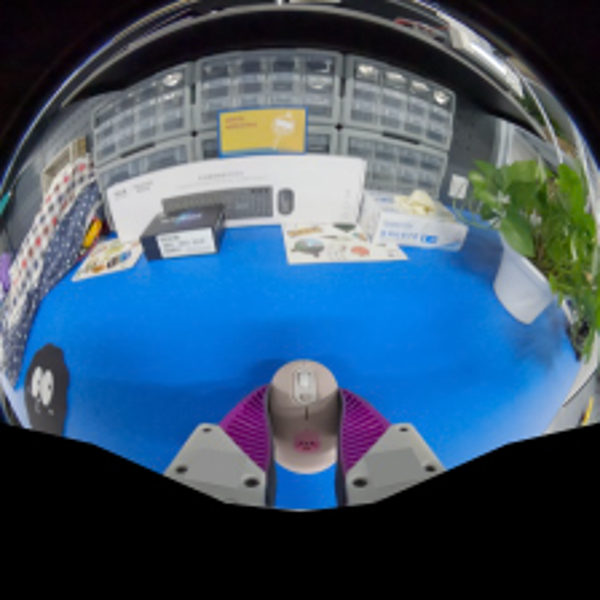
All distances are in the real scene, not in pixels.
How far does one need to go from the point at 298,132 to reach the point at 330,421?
16.08 inches

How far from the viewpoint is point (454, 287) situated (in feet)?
1.100

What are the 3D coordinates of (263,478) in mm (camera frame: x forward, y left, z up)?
(67, 14, -66)

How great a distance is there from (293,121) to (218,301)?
31.5 cm

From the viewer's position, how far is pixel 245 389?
0.211 metres

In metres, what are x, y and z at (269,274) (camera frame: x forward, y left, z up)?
(0.337, 0.046, 0.036)

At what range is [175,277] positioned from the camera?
1.080 feet

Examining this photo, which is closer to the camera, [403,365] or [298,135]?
[403,365]

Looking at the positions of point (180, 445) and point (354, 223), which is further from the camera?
point (354, 223)

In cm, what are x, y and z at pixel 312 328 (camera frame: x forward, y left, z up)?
(27.0, -1.3, -3.3)

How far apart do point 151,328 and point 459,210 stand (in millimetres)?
965

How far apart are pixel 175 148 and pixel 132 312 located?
339 millimetres

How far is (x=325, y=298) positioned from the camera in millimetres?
305

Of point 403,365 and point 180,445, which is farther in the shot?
point 403,365

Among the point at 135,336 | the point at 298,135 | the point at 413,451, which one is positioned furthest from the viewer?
the point at 298,135

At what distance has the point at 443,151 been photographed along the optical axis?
15.82 inches

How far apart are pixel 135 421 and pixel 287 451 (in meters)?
0.168

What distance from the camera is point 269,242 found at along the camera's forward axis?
403mm

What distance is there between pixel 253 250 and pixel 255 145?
0.614 feet

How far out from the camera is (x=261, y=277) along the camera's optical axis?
33.3 cm

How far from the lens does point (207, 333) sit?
257 mm

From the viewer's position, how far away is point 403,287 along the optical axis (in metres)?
0.328

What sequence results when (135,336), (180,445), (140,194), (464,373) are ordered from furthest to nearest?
(140,194) → (135,336) → (464,373) → (180,445)
